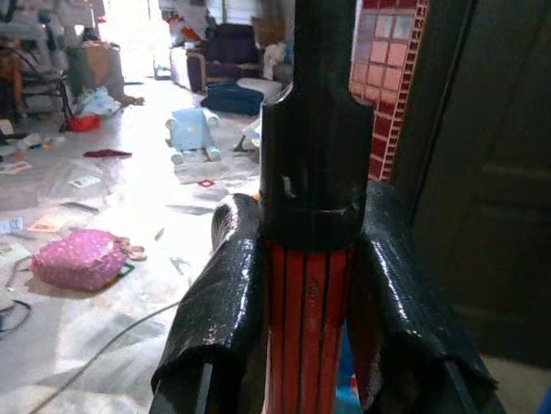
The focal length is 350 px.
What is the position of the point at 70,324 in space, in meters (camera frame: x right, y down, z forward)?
(-0.645, 0.365, 1.089)

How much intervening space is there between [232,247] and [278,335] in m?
0.029

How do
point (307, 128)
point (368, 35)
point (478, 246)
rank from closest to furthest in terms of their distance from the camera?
1. point (307, 128)
2. point (368, 35)
3. point (478, 246)

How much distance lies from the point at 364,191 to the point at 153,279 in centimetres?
132.5

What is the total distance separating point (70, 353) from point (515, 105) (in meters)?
1.299

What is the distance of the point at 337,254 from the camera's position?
73 mm

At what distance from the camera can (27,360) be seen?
97.7cm

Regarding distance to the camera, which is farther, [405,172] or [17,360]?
[17,360]

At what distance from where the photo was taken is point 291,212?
0.070 meters

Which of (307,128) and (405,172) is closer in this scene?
(307,128)

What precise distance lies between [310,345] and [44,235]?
5.596ft

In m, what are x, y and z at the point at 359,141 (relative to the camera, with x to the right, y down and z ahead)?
(0.015, -0.012, 0.065)

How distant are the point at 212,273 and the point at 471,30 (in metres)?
0.828

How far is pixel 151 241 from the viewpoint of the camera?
1.480 metres

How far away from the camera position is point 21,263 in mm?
1314

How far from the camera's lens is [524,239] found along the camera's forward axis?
874 millimetres

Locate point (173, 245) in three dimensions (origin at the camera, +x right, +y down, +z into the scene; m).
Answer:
(-0.432, 0.158, 1.459)

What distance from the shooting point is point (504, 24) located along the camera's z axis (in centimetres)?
68.3

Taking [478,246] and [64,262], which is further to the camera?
[64,262]

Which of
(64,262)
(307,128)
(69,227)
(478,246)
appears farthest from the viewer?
(69,227)

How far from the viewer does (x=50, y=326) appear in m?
1.079

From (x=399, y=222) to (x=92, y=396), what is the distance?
3.523 ft

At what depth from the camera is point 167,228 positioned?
1569 millimetres
